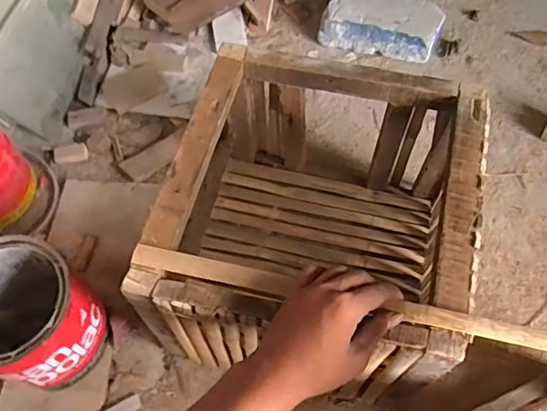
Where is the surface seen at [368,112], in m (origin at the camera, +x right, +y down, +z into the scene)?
(0.166, -0.162, 0.900)

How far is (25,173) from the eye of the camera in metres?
0.828

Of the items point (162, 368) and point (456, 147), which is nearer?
point (456, 147)

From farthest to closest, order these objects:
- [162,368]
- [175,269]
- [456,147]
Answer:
[162,368]
[456,147]
[175,269]

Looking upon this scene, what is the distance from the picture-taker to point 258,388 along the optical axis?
37.6 centimetres

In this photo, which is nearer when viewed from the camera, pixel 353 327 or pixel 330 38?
pixel 353 327

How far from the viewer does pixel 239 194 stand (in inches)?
31.09

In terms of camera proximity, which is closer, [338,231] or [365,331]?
[365,331]

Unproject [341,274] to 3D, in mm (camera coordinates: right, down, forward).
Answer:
(59, 60, 447)

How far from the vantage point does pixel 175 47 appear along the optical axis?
97.5 cm

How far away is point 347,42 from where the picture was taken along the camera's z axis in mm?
958

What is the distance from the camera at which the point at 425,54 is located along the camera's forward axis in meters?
0.930

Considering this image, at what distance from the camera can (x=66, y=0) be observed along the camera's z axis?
945 mm

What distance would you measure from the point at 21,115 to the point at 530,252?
2.666 feet

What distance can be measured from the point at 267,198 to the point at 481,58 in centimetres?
49.9

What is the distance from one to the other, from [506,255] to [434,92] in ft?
1.030

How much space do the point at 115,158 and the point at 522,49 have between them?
761 mm

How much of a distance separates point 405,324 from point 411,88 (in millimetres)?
280

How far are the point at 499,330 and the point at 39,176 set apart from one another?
73.6 cm

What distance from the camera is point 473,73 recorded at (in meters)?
0.936

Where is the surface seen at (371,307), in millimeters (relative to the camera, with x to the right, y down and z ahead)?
(80, 83, 417)

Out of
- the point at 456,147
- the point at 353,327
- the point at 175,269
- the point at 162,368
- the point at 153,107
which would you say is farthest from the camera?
the point at 153,107

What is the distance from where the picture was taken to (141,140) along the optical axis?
90.0cm
